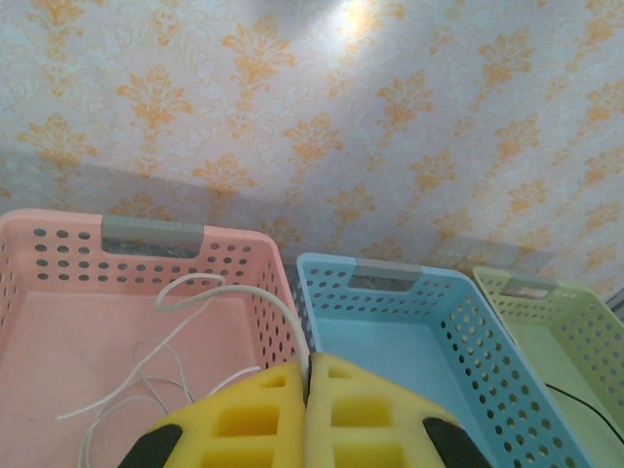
Q1. Check whether the distance from the camera to the pink basket seen at (39, 332) exceeds 50 cm.
A1. no

Q2. depth of point (72, 445)
A2. 25.1 cm

Q3. Between point (72, 445) and the pink basket seen at (39, 332), what's the distance?
A3. 9.3 cm

Q4. Estimate the camera's range to point (103, 166).
A4. 34.8 cm

Q5. Give the depth of point (472, 195) relative to the camera.
A5. 45.1 cm

